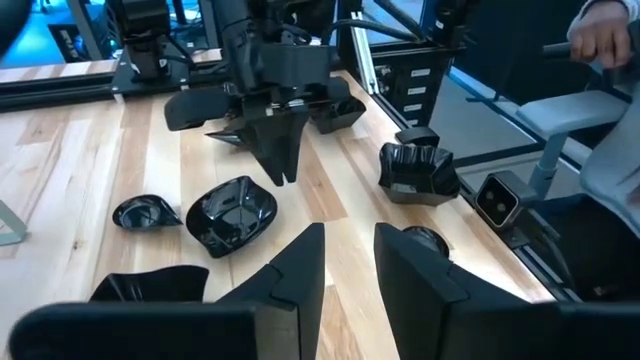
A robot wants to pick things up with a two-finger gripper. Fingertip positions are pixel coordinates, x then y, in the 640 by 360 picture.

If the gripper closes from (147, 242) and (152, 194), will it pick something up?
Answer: Yes

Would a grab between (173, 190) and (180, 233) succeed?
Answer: No

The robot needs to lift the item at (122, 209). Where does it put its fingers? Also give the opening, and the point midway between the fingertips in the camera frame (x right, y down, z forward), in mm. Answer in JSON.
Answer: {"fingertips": [[138, 241], [164, 195]], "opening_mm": 66, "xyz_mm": [-185, 37, 351]}

